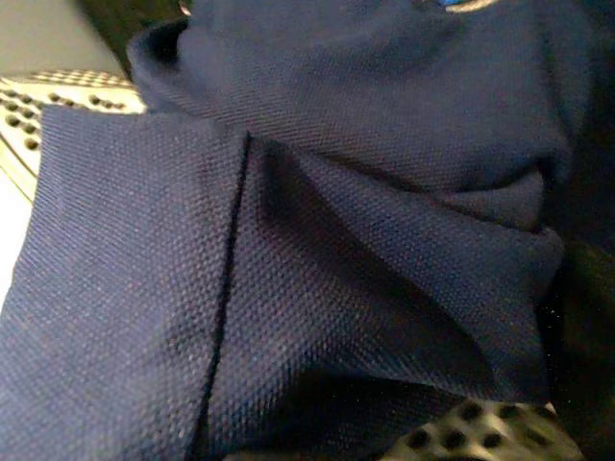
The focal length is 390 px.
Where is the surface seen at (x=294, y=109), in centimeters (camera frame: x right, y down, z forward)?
(-0.3, -2.2, 7.5)

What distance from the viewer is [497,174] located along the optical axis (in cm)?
7.5

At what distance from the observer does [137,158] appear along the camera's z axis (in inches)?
2.39

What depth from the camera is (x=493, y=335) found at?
6.7cm

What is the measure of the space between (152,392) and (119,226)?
25 mm

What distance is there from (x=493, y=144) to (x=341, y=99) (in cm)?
3.1

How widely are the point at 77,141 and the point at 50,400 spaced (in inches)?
1.60

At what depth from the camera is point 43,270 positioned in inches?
2.38

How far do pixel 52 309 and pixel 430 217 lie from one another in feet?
0.20

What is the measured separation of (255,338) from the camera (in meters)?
0.06

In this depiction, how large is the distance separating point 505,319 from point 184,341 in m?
0.05

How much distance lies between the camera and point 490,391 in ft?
0.22

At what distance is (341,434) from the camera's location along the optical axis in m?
0.06

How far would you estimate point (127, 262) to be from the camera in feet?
0.19

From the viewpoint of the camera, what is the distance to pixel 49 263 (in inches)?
2.39

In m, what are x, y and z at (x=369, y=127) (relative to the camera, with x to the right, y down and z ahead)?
(0.012, -0.019, 0.075)

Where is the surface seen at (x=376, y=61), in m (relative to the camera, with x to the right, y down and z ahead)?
(0.014, -0.034, 0.081)
